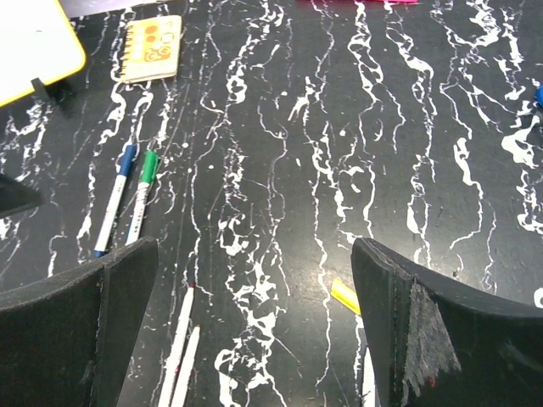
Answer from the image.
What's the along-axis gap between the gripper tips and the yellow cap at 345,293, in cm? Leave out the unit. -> 5.0
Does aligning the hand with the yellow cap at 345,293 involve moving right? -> yep
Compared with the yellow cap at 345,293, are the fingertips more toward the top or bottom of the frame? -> top
